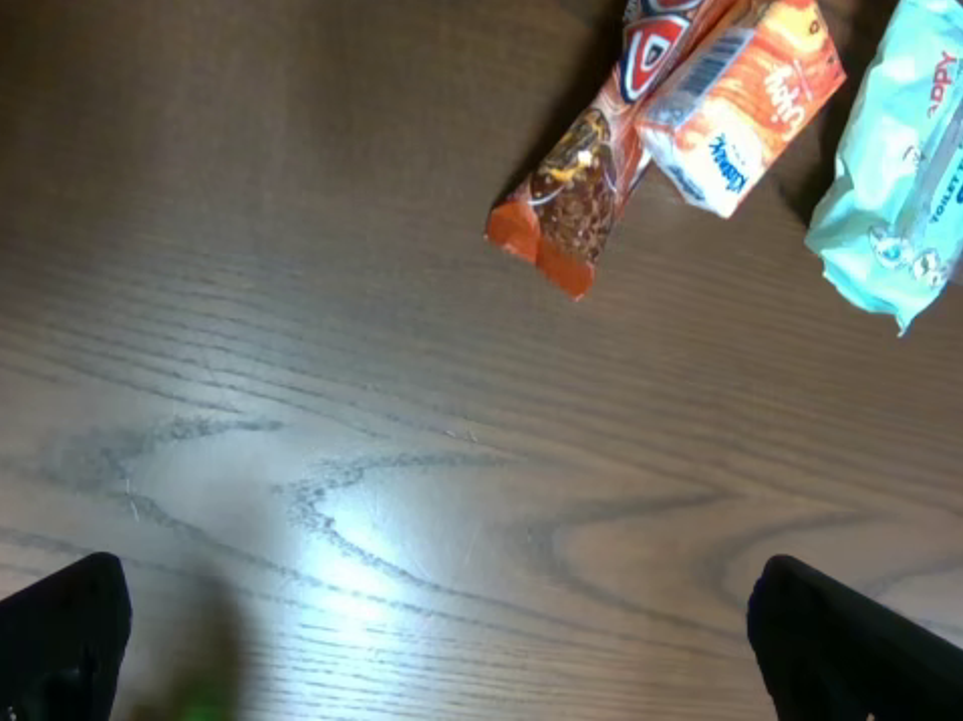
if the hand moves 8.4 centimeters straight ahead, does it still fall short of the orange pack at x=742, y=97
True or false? true
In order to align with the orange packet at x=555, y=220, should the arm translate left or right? right
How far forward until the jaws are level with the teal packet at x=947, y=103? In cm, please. 20.0
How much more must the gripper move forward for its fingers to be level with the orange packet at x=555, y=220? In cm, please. 17.8
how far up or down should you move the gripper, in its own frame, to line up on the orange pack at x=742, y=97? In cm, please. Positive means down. -5.4
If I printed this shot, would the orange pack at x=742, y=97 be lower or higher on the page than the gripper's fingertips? higher
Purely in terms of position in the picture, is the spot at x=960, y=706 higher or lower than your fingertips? lower
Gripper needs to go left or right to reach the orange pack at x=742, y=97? right
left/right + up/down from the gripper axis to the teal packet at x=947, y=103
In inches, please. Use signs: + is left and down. [-7.9, -2.0]
